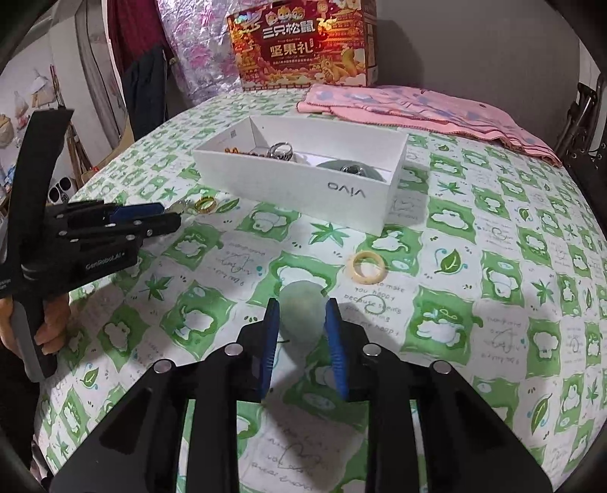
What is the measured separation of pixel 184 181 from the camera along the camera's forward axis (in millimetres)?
246

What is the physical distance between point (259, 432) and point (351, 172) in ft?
0.69

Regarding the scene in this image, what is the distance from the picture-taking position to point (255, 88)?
0.59 m

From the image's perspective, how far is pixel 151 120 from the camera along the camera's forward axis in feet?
2.62

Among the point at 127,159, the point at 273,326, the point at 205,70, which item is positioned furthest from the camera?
the point at 205,70

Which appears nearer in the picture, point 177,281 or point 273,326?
point 273,326

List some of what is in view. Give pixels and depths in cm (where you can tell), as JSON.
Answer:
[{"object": "pale translucent round disc", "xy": [303, 312], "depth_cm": 12.1}, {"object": "cream-coloured ring", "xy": [368, 266]}]

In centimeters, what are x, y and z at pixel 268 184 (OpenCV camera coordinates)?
(-2.7, -5.1, 18.0)

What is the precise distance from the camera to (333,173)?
0.14 m

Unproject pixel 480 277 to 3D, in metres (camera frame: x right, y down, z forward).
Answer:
(0.125, 0.020, 0.127)

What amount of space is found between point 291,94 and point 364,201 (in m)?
0.46

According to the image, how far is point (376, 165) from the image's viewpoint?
21.7cm

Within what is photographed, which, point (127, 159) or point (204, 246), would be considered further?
point (127, 159)

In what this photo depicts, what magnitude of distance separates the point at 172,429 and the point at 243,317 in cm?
8.9

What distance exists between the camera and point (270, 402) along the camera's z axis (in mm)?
98

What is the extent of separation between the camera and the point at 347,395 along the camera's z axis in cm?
6.2

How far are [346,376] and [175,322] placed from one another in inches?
4.59

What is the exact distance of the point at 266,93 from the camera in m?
0.51
